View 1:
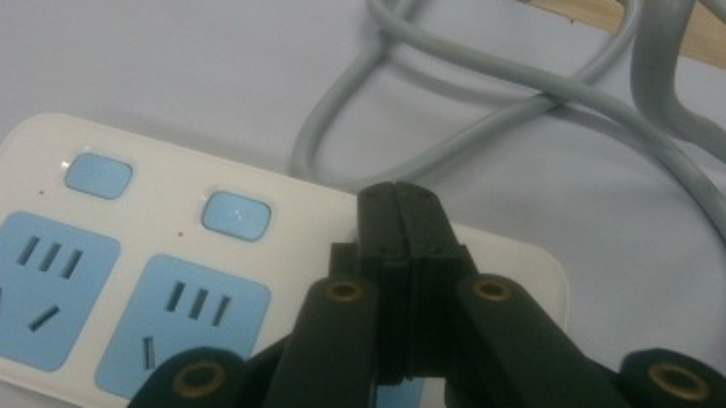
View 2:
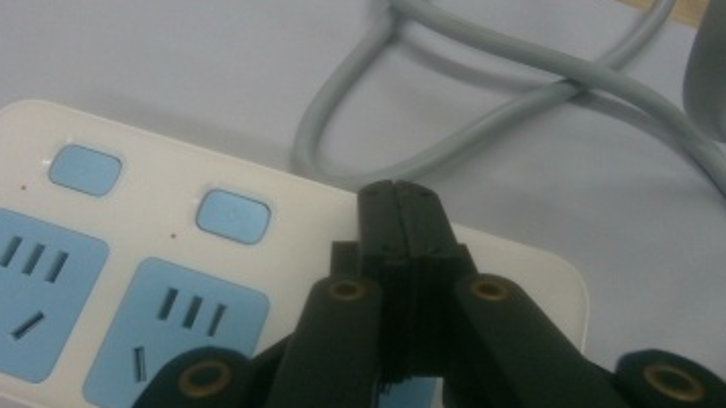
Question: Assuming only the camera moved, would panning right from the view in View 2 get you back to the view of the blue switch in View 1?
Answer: No.

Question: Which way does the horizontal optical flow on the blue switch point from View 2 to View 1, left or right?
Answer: Right.

